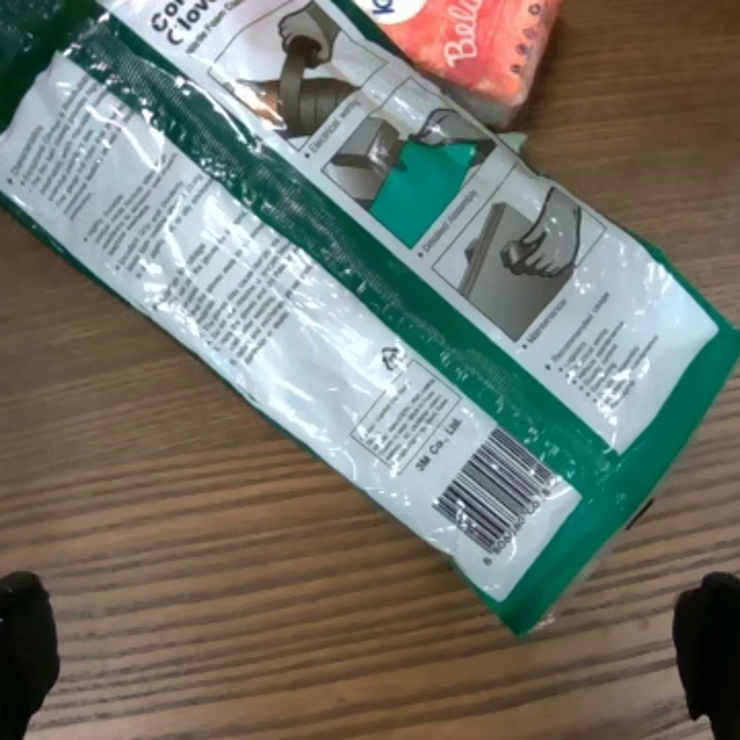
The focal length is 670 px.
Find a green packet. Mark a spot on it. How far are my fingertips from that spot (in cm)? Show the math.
Where the fingertips would meet: at (369, 607), depth ≈ 9.5 cm
Green packet: at (313, 288), depth ≈ 21.9 cm
Forward = object depth - fingertip depth = 21.9 - 9.5 = 12.4 cm
Right of the fingertips ≈ -1.9 cm
Down from the fingertips ≈ -6.1 cm
Straight-line distance = √(forward² + right² + down²) = √(12.4² + (-1.9)² + (-6.1)²) = 13.9 cm
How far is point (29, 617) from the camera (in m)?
0.090
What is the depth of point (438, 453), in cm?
22.8
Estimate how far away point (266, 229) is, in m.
0.216
